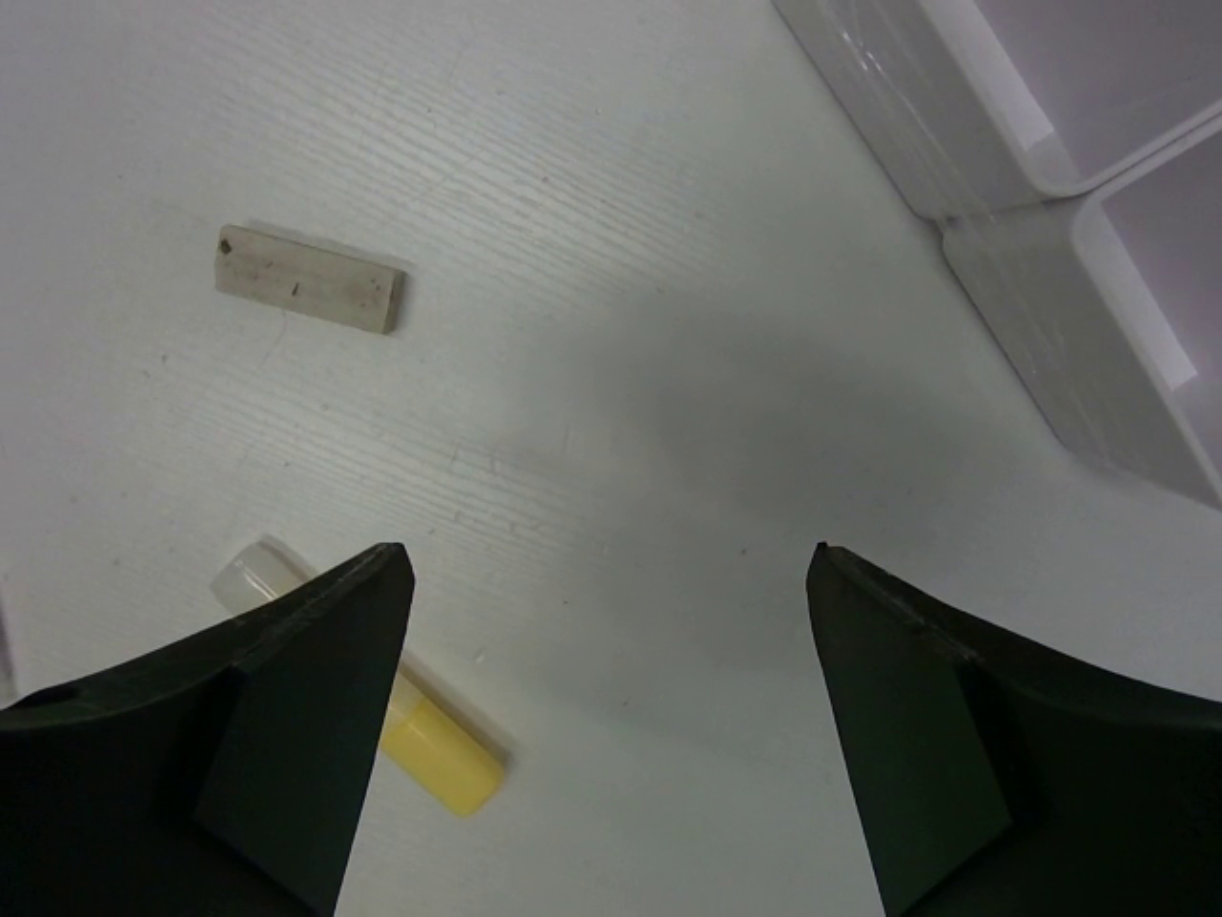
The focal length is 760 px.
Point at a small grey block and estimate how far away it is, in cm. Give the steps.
Position in the image: (264, 268)
Endpoints: (216, 255), (395, 303)
Size in pixels = √((395 - 216)² + (303 - 255)²) = 185 px
Physical size ≈ 5.6 cm
Distance = focal length × physical size / size in pixels = 760 × 5.6 / 185 = 23.0 cm
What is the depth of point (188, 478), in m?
0.248
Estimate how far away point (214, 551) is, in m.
0.254
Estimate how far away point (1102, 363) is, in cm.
18.9
